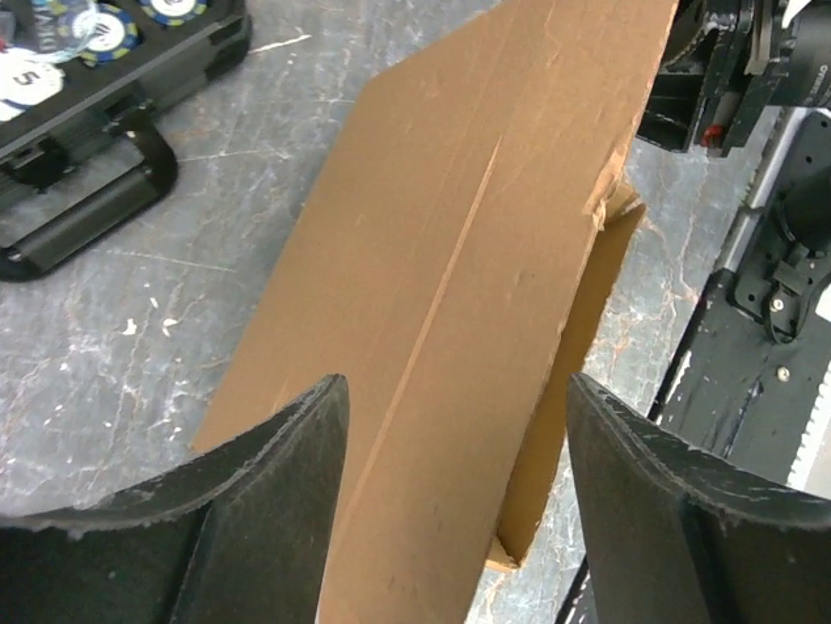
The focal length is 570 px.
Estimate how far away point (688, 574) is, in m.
0.07
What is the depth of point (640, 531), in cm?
8.4
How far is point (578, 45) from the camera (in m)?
0.20
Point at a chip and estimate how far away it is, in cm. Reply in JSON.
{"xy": [115, 37], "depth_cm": 35.3}
